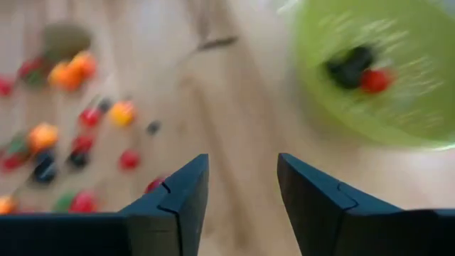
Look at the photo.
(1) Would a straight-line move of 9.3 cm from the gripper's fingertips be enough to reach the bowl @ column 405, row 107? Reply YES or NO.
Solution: NO
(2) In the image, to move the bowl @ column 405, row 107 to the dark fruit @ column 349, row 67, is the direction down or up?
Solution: up
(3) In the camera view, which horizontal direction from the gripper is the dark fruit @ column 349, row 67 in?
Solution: right
